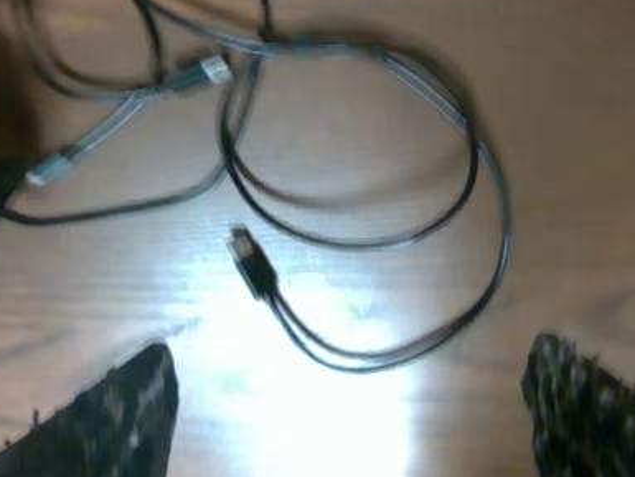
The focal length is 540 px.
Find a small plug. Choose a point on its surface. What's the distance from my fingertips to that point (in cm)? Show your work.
Where the fingertips would meet: pixel (338, 393), depth ≈ 9.5 cm
Small plug: pixel (251, 259), depth ≈ 32.4 cm
Ahead = object depth - fingertip depth = 32.4 - 9.5 = 22.9 cm
Right of the fingertips ≈ -5.3 cm
Down from the fingertips ≈ 0.3 cm
Straight-line distance = sqrt(ahead^2 + right^2 + down^2) = sqrt(22.9^2 + (-5.3)^2 + 0.3^2) = 23.5 cm
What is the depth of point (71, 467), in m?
0.061
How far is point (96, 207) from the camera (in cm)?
31.7
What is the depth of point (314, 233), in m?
0.320
